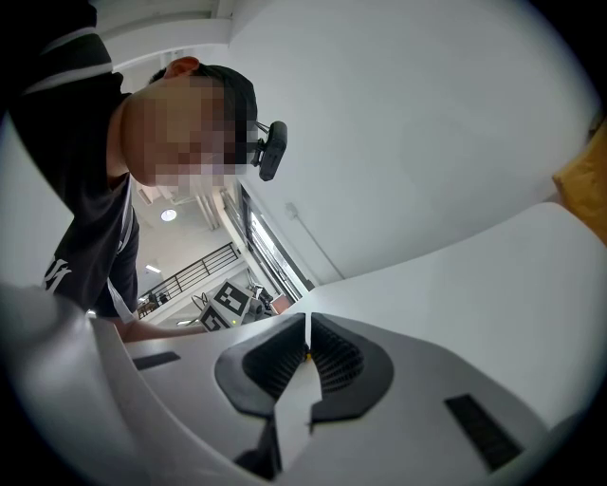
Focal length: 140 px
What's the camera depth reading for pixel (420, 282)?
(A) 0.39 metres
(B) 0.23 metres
(B)
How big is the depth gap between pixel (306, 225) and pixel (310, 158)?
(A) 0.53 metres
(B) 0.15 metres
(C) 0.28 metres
(C)
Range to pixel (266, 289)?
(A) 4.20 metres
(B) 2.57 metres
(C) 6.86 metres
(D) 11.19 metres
(A)
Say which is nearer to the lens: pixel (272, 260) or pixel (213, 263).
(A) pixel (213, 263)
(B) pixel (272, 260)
(B)
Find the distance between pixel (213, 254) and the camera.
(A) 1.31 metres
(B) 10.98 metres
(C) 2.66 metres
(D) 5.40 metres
(D)
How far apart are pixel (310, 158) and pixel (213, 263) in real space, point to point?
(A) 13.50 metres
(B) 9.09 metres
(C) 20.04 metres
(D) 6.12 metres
(D)
